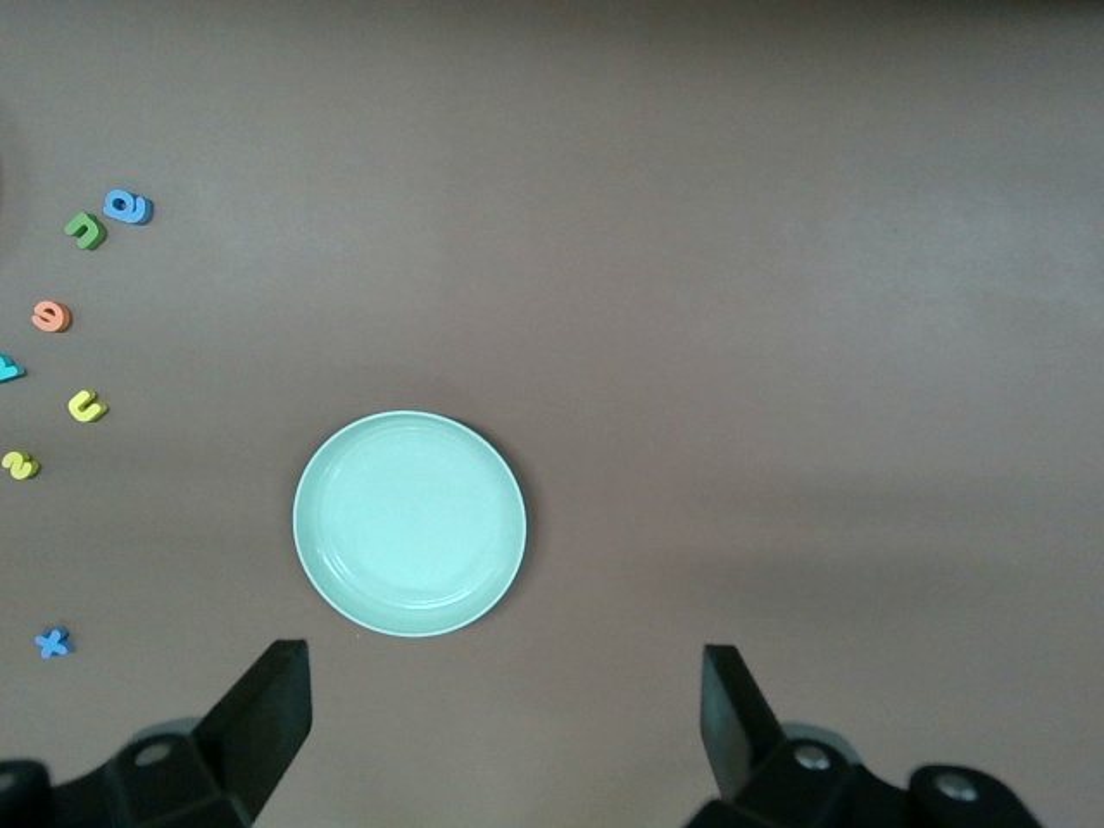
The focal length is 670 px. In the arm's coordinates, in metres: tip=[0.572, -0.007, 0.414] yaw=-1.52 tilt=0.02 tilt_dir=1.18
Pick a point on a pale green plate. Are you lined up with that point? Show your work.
Pale green plate: pixel (411, 521)
Spot straight below the gripper: (549, 434)
Error right in the image: about -0.122 m
Error up in the image: about -0.075 m
Image right, in the arm's axes = (cos(yaw), sin(yaw)) = (cos(-1.52), sin(-1.52)) = (0.051, -0.999)
Image up, in the arm's axes = (-sin(yaw), cos(yaw)) = (0.999, 0.051)
Move = error right * image right + error up * image up = -0.122 * (0.051, -0.999) + (-0.075) * (0.999, 0.051) = (-0.081, 0.118) m
New position = tip + move = (0.572, -0.007) + (-0.081, 0.118) = (0.491, 0.111) m
Distance to move = sqrt((-0.081)^2 + 0.118^2) = 0.143 m
Lined up (within 0.02 m)? 0.143 >= 0.02, so no
